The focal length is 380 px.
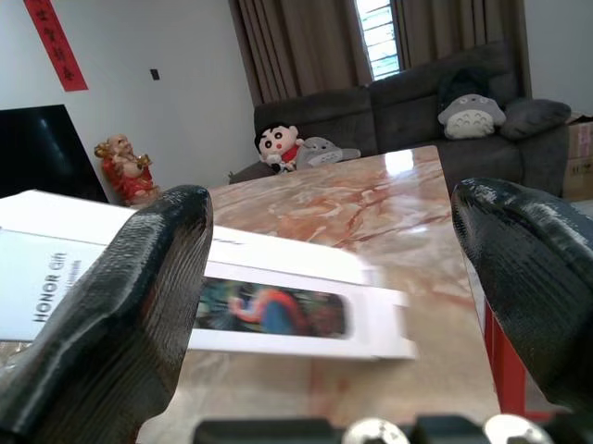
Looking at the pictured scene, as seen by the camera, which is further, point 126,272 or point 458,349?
point 458,349

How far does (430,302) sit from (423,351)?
0.227 feet

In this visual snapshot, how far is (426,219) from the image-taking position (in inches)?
21.29

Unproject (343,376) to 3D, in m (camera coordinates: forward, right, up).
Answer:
(0.300, 0.040, -0.129)

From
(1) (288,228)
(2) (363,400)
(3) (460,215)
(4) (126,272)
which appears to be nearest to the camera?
(4) (126,272)

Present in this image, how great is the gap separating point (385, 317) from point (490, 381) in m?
0.08

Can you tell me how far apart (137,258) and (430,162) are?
2.722 feet

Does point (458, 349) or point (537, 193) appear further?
point (458, 349)

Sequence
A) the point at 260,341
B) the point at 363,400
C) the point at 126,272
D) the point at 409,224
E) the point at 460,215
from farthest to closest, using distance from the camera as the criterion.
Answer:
the point at 409,224
the point at 363,400
the point at 260,341
the point at 460,215
the point at 126,272

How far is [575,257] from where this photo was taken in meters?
0.06

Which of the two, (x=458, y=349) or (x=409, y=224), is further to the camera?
(x=409, y=224)

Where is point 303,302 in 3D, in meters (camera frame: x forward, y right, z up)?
(0.251, 0.007, -0.058)

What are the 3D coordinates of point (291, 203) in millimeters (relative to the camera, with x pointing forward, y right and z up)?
(805, -5, 30)

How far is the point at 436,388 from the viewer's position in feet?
0.88

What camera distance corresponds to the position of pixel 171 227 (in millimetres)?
71

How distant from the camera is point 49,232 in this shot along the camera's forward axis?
20.4 centimetres

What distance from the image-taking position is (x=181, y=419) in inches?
11.93

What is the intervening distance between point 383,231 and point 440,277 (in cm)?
15.6

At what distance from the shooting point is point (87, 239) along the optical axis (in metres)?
0.22

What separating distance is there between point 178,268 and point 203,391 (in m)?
0.30

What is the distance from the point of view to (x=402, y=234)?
516 millimetres

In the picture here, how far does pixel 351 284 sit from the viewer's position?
0.28 meters
